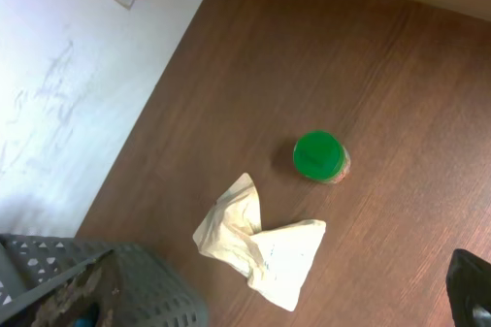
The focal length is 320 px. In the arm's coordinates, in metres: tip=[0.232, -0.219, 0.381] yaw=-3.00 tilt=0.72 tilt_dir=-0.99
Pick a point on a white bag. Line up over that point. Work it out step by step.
White bag: at (272, 254)
Going straight down, the gripper lands at: (384, 230)
Offset right in the picture ≈ -0.155 m
Offset up in the picture ≈ -0.036 m
Picture right, in the arm's axes = (cos(yaw), sin(yaw)) = (cos(-3.00), sin(-3.00)) = (-0.990, -0.141)
Picture up, in the arm's axes = (-sin(yaw), cos(yaw)) = (0.141, -0.990)
Move = offset right × picture right + offset up × picture up = -0.155 × (-0.990, -0.141) + (-0.036) × (0.141, -0.990) = (0.148, 0.057) m
New position = tip + move = (0.232, -0.219) + (0.148, 0.057) = (0.380, -0.162) m
Distance to move = √(0.148² + 0.057²) = 0.159 m
Lined up already (within 0.02 m)? 0.159 ≥ 0.02, so no
